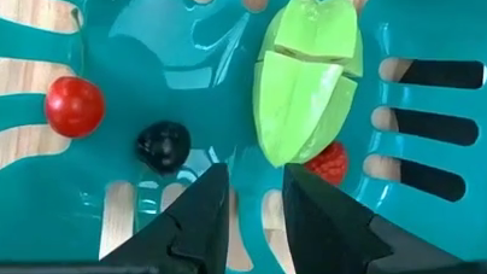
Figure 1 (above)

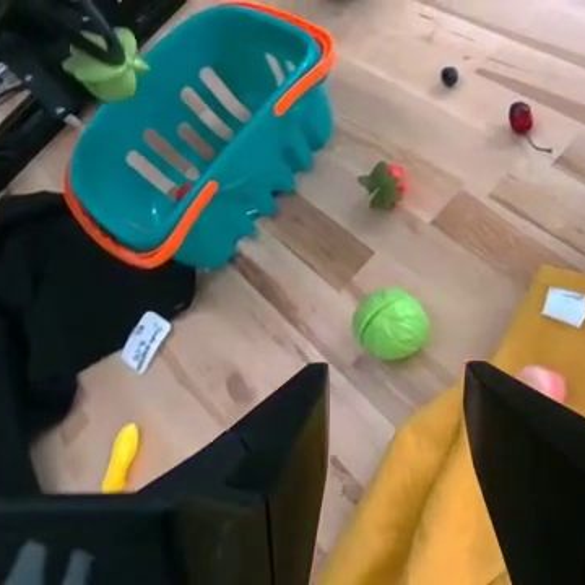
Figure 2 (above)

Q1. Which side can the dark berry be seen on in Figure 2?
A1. right

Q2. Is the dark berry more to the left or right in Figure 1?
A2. left

